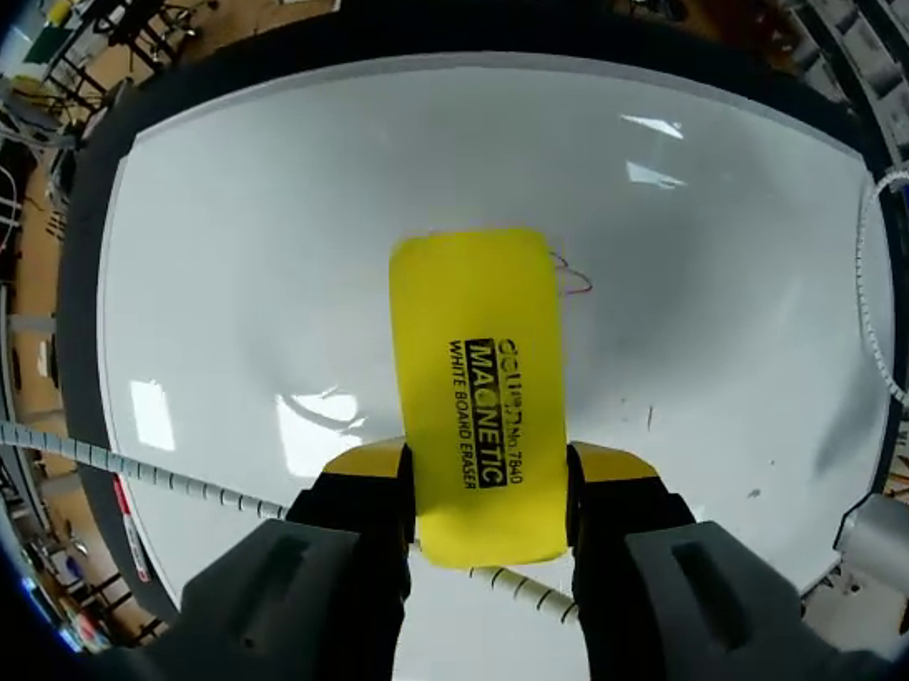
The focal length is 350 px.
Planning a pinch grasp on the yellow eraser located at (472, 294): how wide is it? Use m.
roughly 0.046 m
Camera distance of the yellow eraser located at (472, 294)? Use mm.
It's 98 mm away.
